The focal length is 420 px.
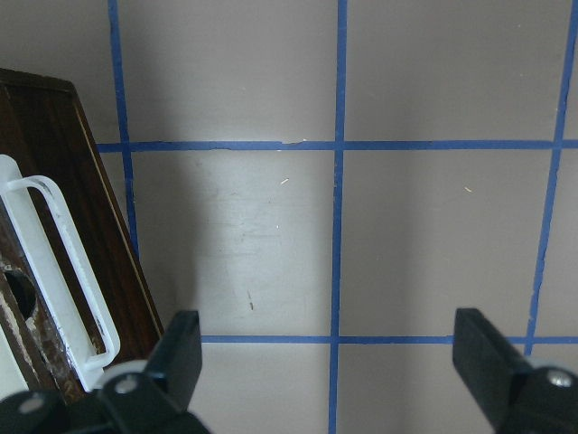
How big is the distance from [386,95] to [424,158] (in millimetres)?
82

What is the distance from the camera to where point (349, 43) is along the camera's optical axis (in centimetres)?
44.2

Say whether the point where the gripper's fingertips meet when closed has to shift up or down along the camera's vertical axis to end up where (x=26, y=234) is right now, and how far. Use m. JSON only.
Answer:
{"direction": "up", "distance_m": 0.024}

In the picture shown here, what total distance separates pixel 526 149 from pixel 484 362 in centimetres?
41.0

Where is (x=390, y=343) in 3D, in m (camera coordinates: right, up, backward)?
(0.116, -0.156, -0.517)

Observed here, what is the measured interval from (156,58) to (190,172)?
0.125 meters

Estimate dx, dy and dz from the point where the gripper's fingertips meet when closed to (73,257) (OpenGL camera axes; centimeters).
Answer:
(-18.4, 0.7, -16.8)

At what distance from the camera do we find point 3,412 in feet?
0.291

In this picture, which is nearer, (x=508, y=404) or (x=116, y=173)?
(x=508, y=404)

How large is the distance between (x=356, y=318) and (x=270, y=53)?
31.9 cm

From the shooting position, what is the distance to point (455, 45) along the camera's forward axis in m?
0.440

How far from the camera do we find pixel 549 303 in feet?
1.641

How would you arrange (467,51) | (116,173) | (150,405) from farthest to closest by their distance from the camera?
1. (116,173)
2. (467,51)
3. (150,405)

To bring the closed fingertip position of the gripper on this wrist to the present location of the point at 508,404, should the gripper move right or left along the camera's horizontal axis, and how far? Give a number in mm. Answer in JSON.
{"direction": "right", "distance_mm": 42}

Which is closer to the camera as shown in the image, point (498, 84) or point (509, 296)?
point (498, 84)

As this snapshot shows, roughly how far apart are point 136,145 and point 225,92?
115mm

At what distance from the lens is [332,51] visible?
1.458ft

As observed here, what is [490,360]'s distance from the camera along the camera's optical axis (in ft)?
0.382

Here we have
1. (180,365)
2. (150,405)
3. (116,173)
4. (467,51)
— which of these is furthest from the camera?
(116,173)

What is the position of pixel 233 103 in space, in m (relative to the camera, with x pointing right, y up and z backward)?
(-0.068, 0.122, -0.459)

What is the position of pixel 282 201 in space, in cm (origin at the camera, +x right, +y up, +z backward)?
(-1.5, 1.7, -48.1)

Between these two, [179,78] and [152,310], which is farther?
[152,310]

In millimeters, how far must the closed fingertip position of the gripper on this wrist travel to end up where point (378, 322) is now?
374

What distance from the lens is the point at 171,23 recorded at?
442mm

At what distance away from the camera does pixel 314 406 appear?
1.768 feet

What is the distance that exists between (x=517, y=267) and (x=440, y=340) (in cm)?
12.5

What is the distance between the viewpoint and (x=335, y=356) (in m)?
0.523
